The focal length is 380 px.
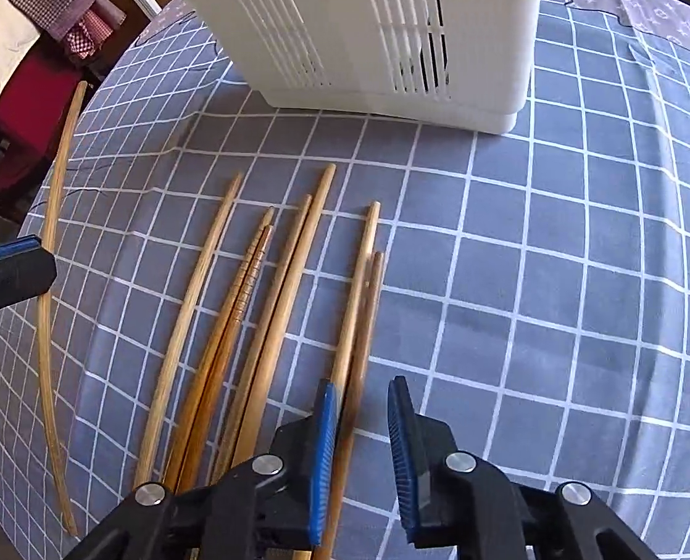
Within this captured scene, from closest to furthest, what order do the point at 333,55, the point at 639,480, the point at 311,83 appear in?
1. the point at 639,480
2. the point at 333,55
3. the point at 311,83

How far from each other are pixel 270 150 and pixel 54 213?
0.108 m

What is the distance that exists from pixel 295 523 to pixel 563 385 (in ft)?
0.332

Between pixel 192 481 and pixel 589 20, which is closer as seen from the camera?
pixel 192 481

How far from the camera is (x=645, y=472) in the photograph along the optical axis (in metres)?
0.094

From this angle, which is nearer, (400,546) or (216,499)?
(216,499)

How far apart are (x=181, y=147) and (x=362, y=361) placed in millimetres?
166

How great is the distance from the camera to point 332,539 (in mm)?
117

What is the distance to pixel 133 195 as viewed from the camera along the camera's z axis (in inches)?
8.04

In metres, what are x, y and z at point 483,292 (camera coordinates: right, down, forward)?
(0.051, 0.004, 0.133)

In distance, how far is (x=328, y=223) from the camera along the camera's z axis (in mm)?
159

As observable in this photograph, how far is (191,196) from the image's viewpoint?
187 millimetres

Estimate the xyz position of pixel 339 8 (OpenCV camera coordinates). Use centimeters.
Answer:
(-0.3, -9.6, 10.9)

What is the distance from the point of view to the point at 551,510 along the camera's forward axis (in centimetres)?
6.0

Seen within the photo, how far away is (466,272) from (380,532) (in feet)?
0.335

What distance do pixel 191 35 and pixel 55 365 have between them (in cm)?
27.7

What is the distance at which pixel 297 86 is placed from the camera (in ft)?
0.539

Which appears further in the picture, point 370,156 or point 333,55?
point 370,156

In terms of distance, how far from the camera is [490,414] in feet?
0.390

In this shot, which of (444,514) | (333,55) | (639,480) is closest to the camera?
(444,514)

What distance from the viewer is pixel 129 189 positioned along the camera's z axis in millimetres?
207

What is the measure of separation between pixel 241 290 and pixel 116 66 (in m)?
0.322

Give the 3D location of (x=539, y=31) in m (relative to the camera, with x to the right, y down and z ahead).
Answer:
(0.112, -0.148, 0.166)
